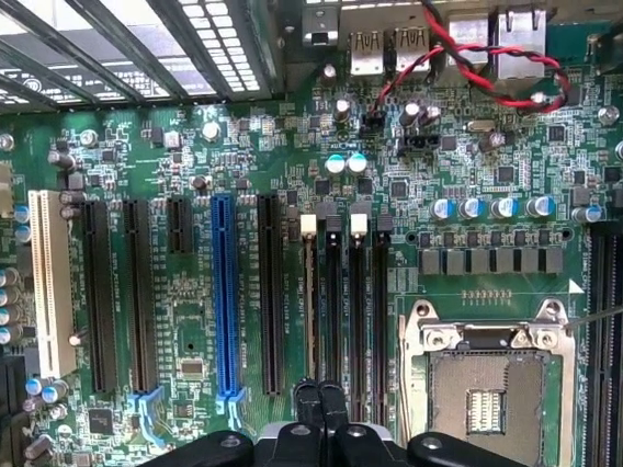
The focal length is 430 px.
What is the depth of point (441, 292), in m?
0.193
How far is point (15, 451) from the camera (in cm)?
20.4
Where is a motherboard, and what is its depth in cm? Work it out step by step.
Location: (216, 254)
Edge pixels: (16, 270), (590, 254)
Size in pixels = sqrt((590 - 16)**2 + (270 - 254)**2) = 574 px
Physical size ~ 26.4 cm
Depth = focal length * physical size / size in pixels = 430 * 26.4 / 574 = 19.8 cm
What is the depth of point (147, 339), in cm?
20.1
